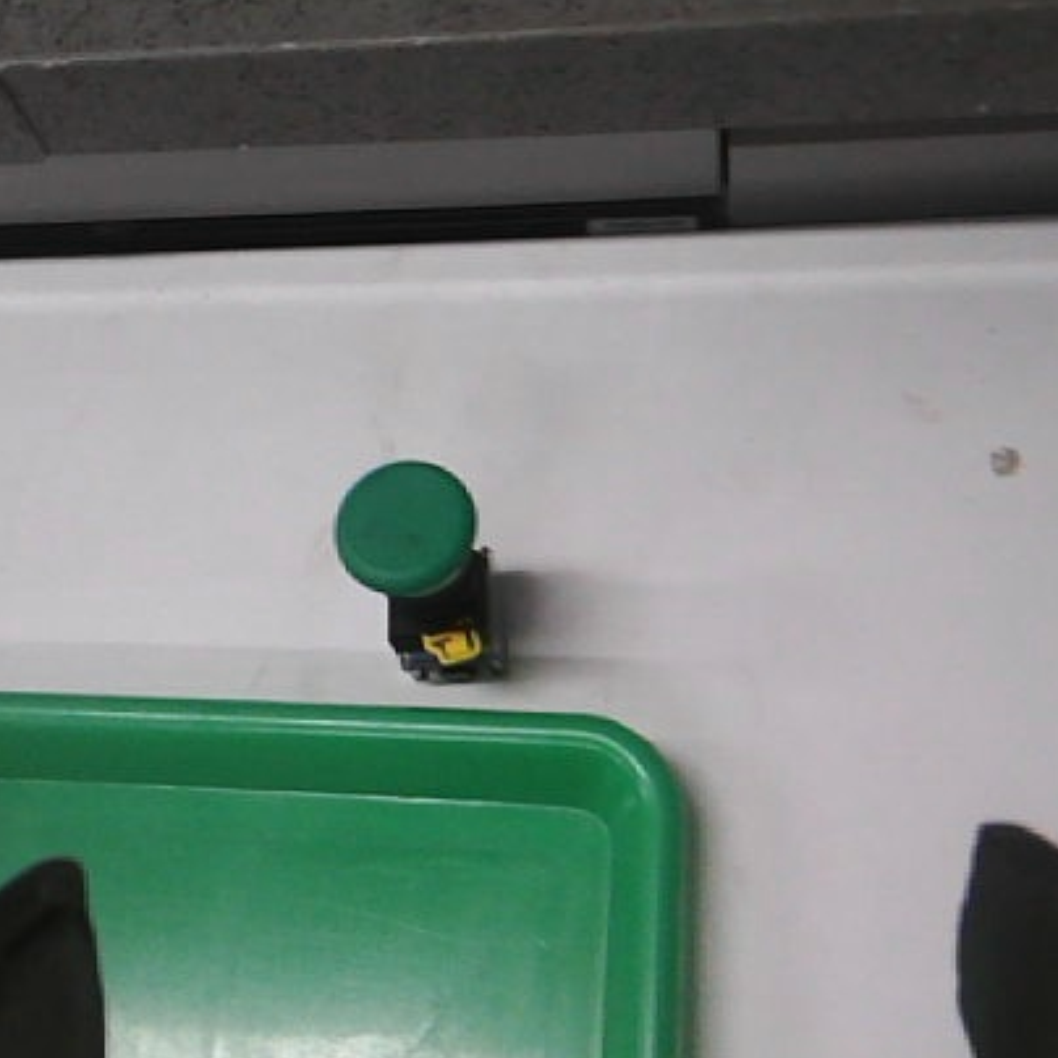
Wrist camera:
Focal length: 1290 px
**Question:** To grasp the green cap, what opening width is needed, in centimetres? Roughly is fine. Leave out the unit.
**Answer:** 4

